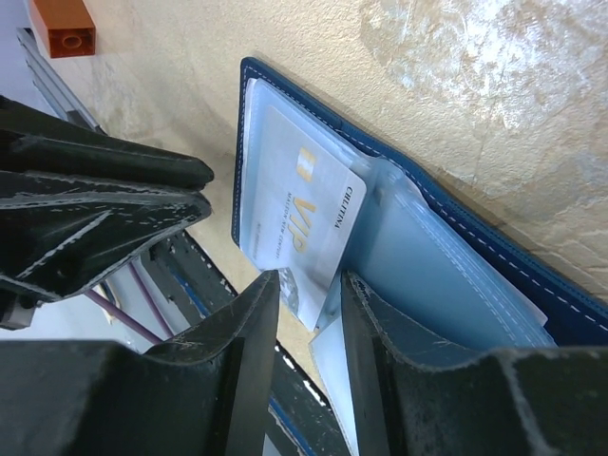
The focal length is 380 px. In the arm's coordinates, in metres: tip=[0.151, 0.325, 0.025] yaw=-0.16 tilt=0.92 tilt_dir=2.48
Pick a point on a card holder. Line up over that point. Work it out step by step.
Card holder: pixel (577, 322)
Going straight down, the gripper lands at: (312, 276)
Error right in the picture ≈ 0.085 m
Error up in the picture ≈ 0.026 m (as if seen from straight overhead; perspective puts the point's pixel below the landing spot)
Picture right, in the arm's axes = (cos(yaw), sin(yaw)) = (cos(-0.16), sin(-0.16)) = (0.987, -0.159)
Picture up, in the arm's axes = (-sin(yaw), cos(yaw)) = (0.159, 0.987)
Move = error right × picture right + error up × picture up = 0.085 × (0.987, -0.159) + 0.026 × (0.159, 0.987) = (0.088, 0.012) m
New position = tip + move = (0.151, 0.325) + (0.088, 0.012) = (0.239, 0.337) m
Length of the move = √(0.088² + 0.012²) = 0.089 m
Lined up before the move (within 0.02 m)? 0.089 ≥ 0.02, so no
